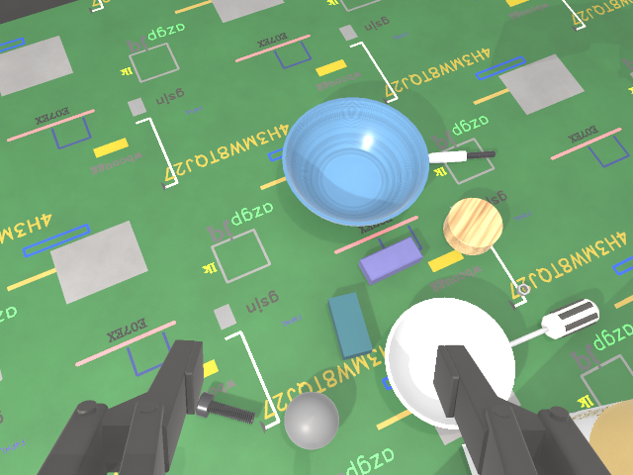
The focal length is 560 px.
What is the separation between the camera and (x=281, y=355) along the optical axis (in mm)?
472

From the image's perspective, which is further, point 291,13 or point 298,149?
point 291,13

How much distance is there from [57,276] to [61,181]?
0.316 ft

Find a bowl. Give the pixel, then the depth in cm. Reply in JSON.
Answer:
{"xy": [420, 352], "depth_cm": 47.3}

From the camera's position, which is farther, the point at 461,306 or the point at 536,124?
the point at 536,124

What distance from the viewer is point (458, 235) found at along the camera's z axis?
1.634ft

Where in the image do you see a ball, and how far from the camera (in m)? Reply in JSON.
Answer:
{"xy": [312, 421], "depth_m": 0.412}

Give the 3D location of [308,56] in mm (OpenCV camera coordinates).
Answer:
(-9, -194, 598)

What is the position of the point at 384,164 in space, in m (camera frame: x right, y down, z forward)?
(0.066, -0.071, 0.542)

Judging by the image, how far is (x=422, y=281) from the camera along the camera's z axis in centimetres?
50.2

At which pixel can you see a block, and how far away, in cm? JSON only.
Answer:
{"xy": [349, 326], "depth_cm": 46.8}

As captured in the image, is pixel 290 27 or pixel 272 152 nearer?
pixel 272 152

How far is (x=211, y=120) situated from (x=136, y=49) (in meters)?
0.122

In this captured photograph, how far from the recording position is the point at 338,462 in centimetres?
44.1

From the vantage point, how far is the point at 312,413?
41.4 centimetres

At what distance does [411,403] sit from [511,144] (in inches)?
11.12

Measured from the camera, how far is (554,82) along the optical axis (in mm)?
594

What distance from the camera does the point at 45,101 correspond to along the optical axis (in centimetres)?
56.6

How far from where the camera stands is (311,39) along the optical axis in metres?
0.607

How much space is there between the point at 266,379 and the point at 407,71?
351 mm

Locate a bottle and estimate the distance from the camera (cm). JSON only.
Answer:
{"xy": [609, 433], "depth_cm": 32.8}

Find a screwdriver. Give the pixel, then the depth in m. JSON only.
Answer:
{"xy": [565, 321], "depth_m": 0.469}

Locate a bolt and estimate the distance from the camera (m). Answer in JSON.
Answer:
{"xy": [222, 410], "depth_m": 0.441}
